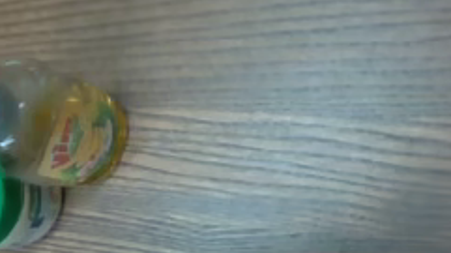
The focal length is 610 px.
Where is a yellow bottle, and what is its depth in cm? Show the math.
Position in the image: (27, 113)
Opposite edges: (8, 172), (50, 70)
Span in the image = sqrt((50 - 8)^2 + (172 - 70)^2) = 110 px
Real span ≈ 5.4 cm
Distance from the camera = focal length * real span / span in the image = 610 * 5.4 / 110 = 29.9 cm
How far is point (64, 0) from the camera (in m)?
0.426
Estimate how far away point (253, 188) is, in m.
0.382
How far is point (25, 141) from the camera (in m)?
0.283
